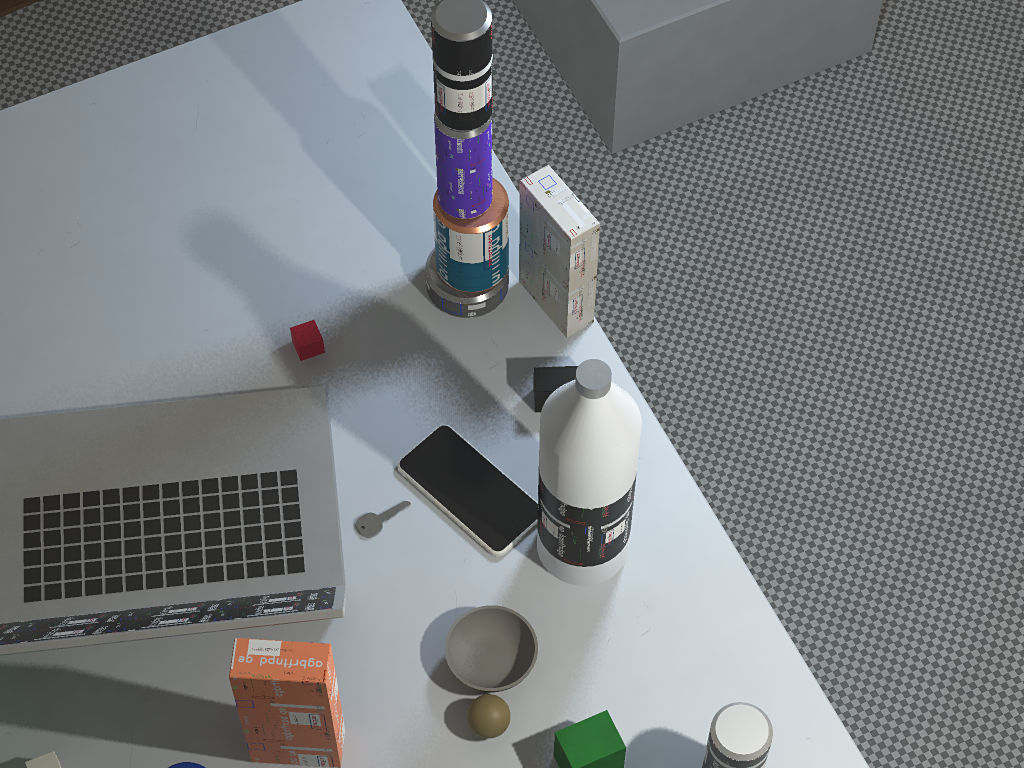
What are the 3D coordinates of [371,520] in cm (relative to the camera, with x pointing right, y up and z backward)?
(-13.5, -13.1, -208.8)

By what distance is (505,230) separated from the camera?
2.13m

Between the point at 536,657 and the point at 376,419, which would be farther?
the point at 376,419

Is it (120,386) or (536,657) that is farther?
(120,386)

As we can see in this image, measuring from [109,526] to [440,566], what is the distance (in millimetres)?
318

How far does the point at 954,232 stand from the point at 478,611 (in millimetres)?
1363

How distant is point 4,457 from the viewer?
6.934ft

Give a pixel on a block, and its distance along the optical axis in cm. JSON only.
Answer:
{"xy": [307, 340], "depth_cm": 216.7}

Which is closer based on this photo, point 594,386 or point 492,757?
point 594,386

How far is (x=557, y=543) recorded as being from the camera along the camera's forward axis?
2000 mm

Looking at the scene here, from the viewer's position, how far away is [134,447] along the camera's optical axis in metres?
2.12

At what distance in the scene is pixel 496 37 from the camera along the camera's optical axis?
10.856 ft

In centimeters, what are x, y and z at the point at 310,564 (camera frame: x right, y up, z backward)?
(-19.1, -17.1, -205.4)

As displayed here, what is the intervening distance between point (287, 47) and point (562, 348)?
1.618 feet

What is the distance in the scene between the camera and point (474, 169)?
6.659 ft

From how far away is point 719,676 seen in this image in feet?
6.59

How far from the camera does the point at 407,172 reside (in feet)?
7.57

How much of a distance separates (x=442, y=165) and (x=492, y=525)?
0.35m

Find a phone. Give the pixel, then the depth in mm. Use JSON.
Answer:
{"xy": [470, 490], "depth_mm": 2100}
